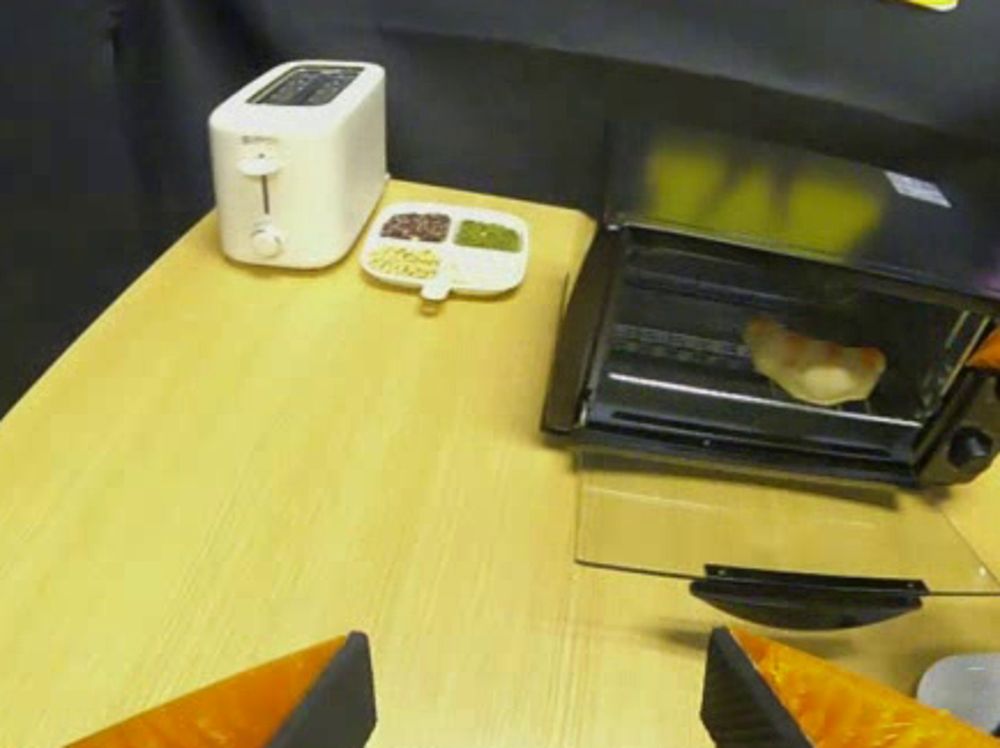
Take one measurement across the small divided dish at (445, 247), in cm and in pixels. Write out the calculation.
Actual span ~ 14.9 cm
Edge pixels: (364, 243), (526, 262)
Span in pixels = sqrt((526 - 364)**2 + (262 - 243)**2) = 163 px
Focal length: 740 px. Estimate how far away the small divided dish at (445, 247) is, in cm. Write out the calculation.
Distance = focal length * actual span / span in pixels = 740 * 14.9 / 163 = 67.6 cm
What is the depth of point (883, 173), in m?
0.54
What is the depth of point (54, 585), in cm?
32.6
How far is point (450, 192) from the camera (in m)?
0.79
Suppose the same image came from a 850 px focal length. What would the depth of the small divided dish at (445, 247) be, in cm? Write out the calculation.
Distance = focal length * actual span / span in pixels = 850 * 14.9 / 163 = 77.7 cm
